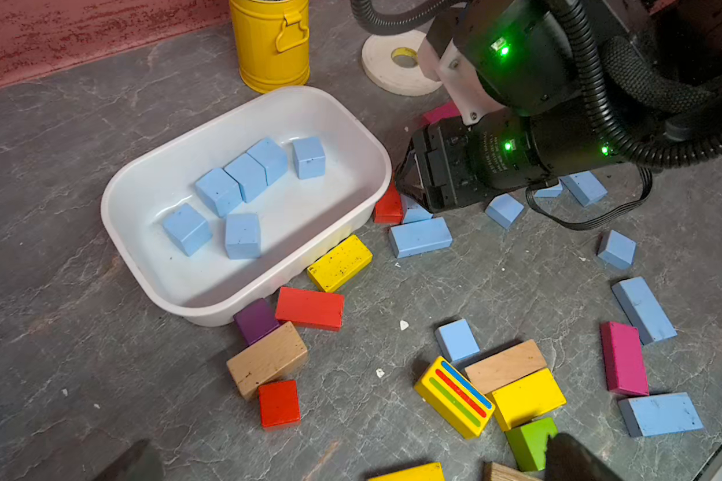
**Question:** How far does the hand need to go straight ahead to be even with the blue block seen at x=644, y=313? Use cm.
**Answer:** 24.8 centimeters in the pointing direction.

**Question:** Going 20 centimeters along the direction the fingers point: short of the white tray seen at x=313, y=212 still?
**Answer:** yes

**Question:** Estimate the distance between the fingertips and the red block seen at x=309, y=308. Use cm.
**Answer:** Distance is 26.3 centimeters.

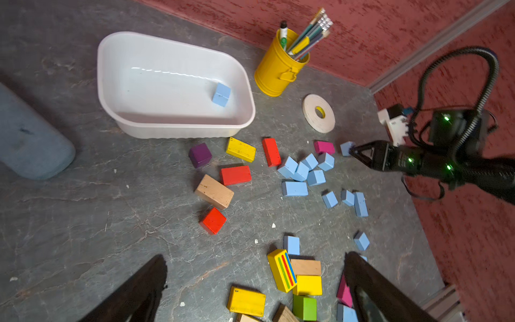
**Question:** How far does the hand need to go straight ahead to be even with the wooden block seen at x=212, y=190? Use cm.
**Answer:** 18.7 centimeters in the pointing direction.

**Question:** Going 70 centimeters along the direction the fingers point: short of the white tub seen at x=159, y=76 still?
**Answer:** no

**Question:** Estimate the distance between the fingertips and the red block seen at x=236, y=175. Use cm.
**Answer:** Distance is 25.9 centimeters.

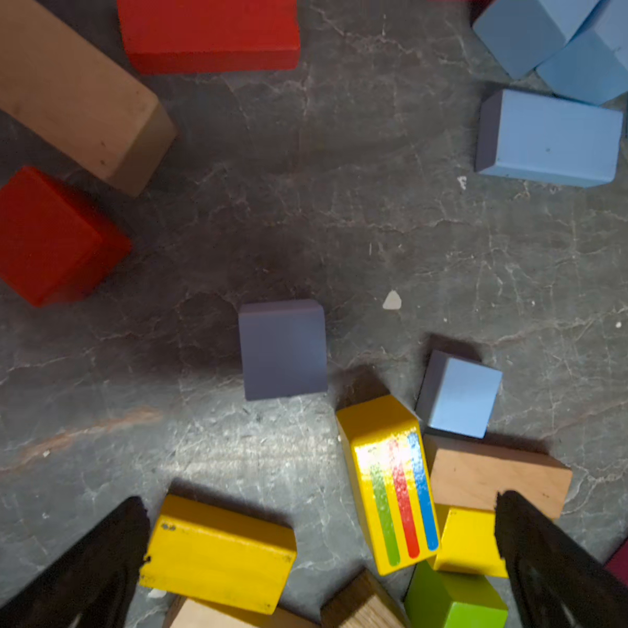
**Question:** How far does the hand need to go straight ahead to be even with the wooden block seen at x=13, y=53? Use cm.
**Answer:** 5.7 centimeters in the pointing direction.

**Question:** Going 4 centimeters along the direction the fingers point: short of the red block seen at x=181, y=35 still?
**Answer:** yes

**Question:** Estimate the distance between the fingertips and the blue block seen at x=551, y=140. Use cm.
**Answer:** Distance is 16.2 centimeters.

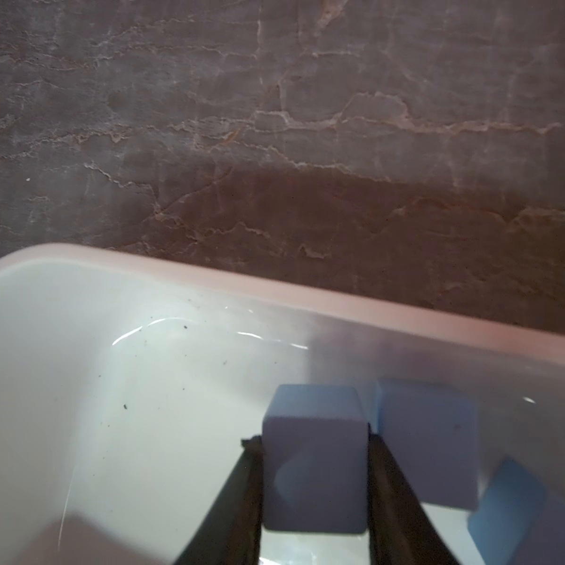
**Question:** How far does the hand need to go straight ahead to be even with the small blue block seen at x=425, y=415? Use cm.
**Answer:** 0.9 centimeters in the pointing direction.

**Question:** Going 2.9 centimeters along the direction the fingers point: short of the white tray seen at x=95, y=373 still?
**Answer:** yes

